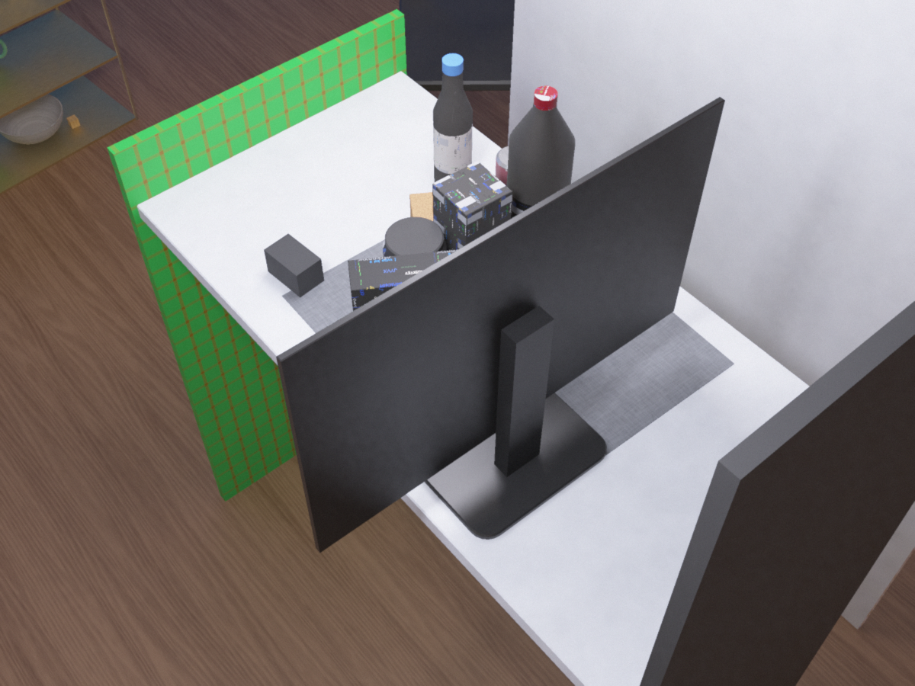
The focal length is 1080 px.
Please report how much more distance separates the camera from the block at <293, 264> than from the monitor at <494, 348>. Use feet. Tell me briefly. -> About 1 foot further away.
Please report how much more distance separates the camera from point <397, 504> than from point <362, 520>. Use feet. Tell me briefly. -> About 4 feet further away.
Please report how much more distance separates the camera from the bottle at <452, 121> than from point <431, 282>. Use feet. Tell me briefly. -> About 2 feet further away.
How far does the camera sit from point <309, 392> in feet? Tell me briefly. -> 3 feet.
